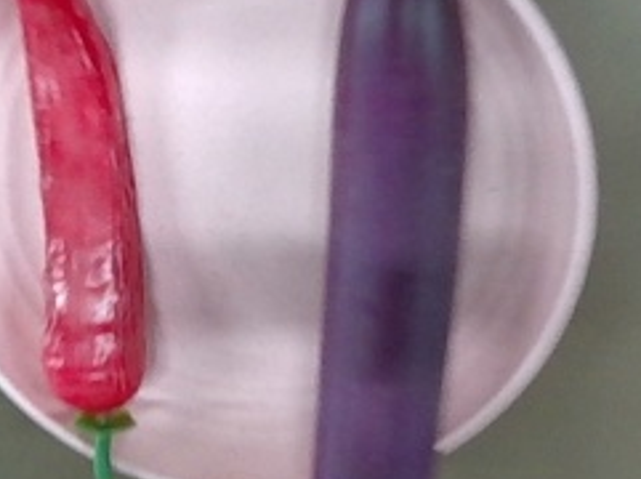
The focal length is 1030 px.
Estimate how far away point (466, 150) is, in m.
0.30
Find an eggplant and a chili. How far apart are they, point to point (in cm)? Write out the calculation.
Eggplant: at (386, 264), depth ≈ 29.2 cm
Chili: at (83, 203), depth ≈ 31.2 cm
Difference in the image plane ≈ 9.3 cm
Depth difference = 31.2 - 29.2 = 2.0 cm
Total distance = √(difference in the image plane² + depth difference²) = √(9.3² + 2.0²) = 9.5 cm
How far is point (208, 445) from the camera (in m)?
0.34
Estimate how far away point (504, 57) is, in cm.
30.9
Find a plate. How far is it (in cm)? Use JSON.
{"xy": [230, 67], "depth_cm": 32.3}
